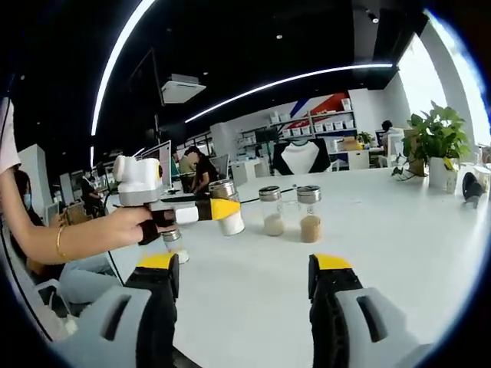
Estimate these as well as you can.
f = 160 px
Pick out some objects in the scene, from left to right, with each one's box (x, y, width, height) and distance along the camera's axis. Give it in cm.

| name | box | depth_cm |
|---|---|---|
| computer monitor | [137, 141, 35, 49] | 75.7 |
| white air conditioner | [161, 74, 45, 30] | 257.5 |
| white storage bin | [269, 111, 10, 12] | 494.5 |
| white storage bin | [301, 126, 10, 9] | 453.9 |
| white storage bin | [314, 123, 10, 10] | 424.6 |
| white storage bin | [324, 122, 10, 10] | 403.1 |
| white storage bin | [334, 121, 10, 9] | 384.7 |
| white storage bin | [341, 98, 11, 13] | 354.6 |
| cardboard box | [343, 136, 16, 15] | 230.8 |
| green potted plant | [358, 131, 14, 13] | 228.6 |

